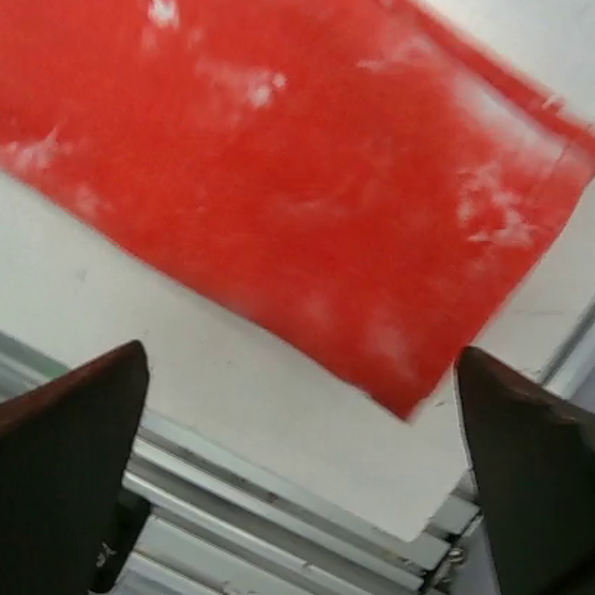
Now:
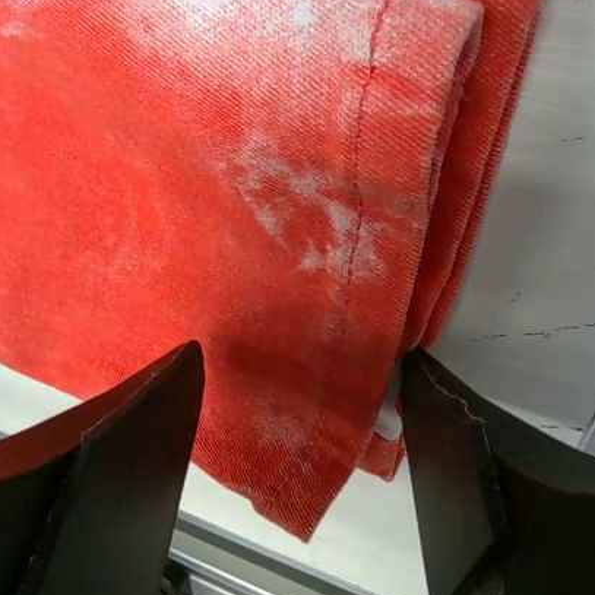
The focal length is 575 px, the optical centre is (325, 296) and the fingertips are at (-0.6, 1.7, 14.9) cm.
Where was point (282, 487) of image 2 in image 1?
[388, 382]
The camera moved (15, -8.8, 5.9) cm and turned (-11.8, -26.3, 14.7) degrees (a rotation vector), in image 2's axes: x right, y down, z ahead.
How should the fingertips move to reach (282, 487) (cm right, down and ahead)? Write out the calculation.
Match in image 1: (388, 382)
Lens distortion: small
Without the rotation = (388, 382) rotated by (11.8, 26.3, -14.7) degrees = (697, 206)
Disparity in x = 697 − 282 = 415 px
Pixels from centre = 697 − 325 = 372 px
Depth = (focal length × move right − pixels from centre × move ahead) / disparity = (575 × 15 − 372 × 5.9) / 415 = (8625 − 2194.8) / 415 = 6430.2 / 415 = 15.5 cm
Right of the camera = (x − centre x) × depth / focal length = (282 − 325) × 15.5 / 575 = -1.2 cm
Down from the camera = (y − centre y) × depth / focal length = (487 − 296) × 15.5 / 575 = 5.1 cm
From the fingertips = (right, down, depth) − fingertips = (-1.2, 5.1, 15.5) − (-0.6, 1.7, 14.9) = (-0.6, 3.4, 0.6) cm
Would closing now pinch that exact spot? no
